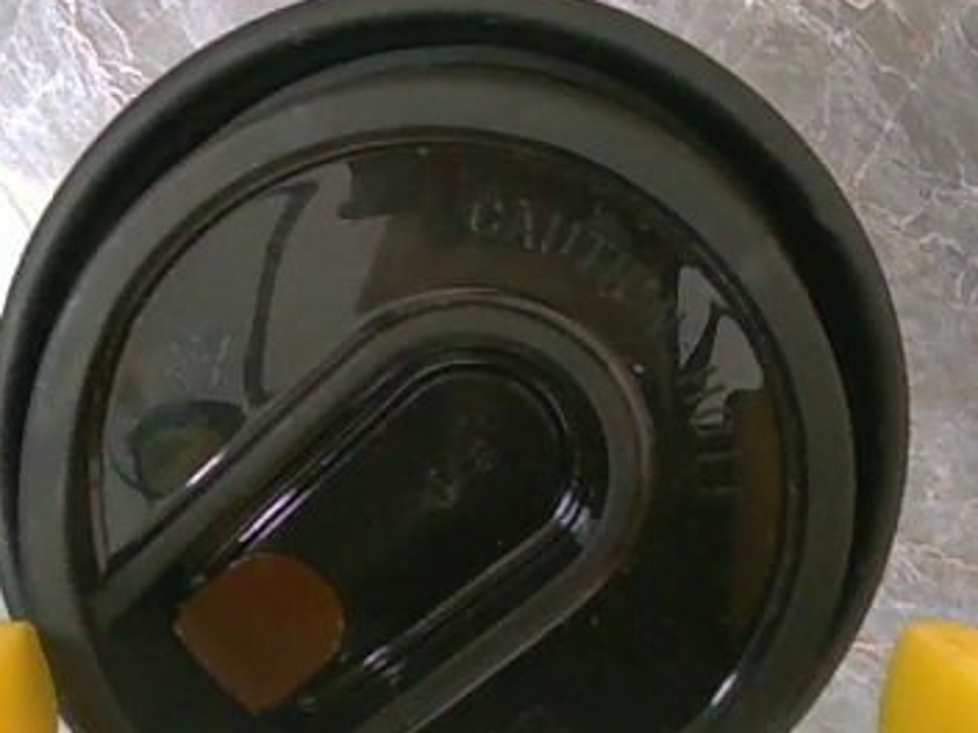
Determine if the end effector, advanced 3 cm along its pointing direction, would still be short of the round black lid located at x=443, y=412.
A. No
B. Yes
A
